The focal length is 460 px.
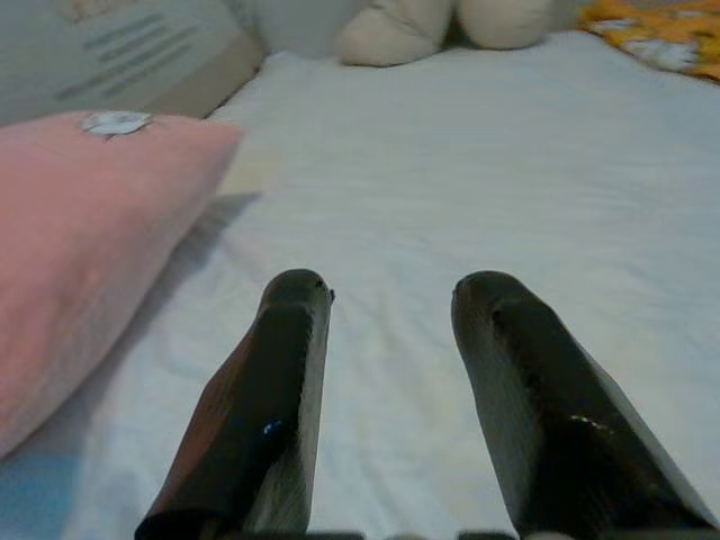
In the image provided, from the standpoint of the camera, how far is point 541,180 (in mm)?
514

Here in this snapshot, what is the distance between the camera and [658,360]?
29.9cm

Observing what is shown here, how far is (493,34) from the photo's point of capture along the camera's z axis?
963 millimetres

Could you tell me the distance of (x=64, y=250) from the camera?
304 millimetres

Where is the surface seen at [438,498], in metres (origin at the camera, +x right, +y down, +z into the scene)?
(0.042, 0.127, 0.248)

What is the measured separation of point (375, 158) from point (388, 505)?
45.3 centimetres

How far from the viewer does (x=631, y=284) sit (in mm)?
360

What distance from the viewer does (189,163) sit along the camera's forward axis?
0.426m

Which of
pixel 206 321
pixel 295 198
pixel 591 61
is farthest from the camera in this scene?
pixel 591 61

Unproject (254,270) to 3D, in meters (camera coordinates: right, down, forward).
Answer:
(-0.098, 0.004, 0.423)

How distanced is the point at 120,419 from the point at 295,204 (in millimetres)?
293

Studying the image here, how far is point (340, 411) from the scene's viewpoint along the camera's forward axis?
0.960 ft

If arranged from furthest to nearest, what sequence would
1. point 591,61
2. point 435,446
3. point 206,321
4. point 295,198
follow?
1. point 591,61
2. point 295,198
3. point 206,321
4. point 435,446

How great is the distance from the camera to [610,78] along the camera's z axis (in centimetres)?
79.1

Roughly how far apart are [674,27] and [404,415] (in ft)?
3.320

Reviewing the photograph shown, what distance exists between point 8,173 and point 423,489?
380 mm

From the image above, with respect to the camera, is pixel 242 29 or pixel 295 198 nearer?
pixel 295 198

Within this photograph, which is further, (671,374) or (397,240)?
(397,240)

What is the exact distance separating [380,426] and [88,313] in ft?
0.695

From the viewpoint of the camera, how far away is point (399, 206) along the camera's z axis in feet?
1.626

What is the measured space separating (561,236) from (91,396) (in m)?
0.409

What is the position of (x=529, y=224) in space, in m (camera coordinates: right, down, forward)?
(0.165, -0.041, 0.443)

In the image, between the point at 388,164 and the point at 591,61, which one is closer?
the point at 388,164
